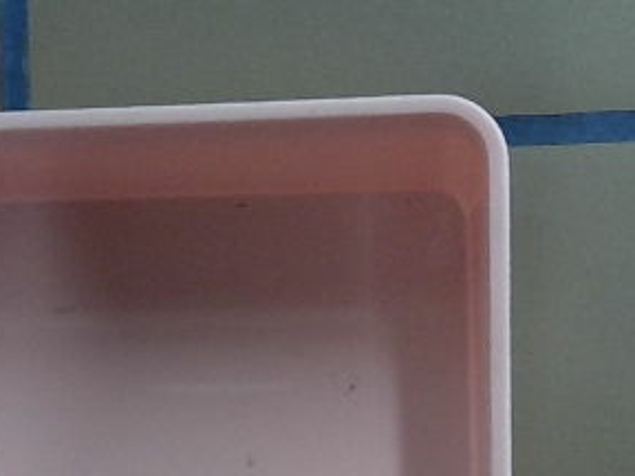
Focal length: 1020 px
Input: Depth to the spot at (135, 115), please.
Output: From where the picture was taken, the spot at (135, 115) is about 23.2 cm away.
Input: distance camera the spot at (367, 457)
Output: In camera coordinates, the spot at (367, 457) has a depth of 32.3 cm.
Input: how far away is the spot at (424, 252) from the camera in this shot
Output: The z-distance from the camera to the spot at (424, 252) is 32.2 cm.
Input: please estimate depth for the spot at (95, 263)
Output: Looking through the camera, the spot at (95, 263) is about 34.1 cm away.
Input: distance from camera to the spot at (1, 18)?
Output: Measured from the camera, the spot at (1, 18) is 35.3 cm away.
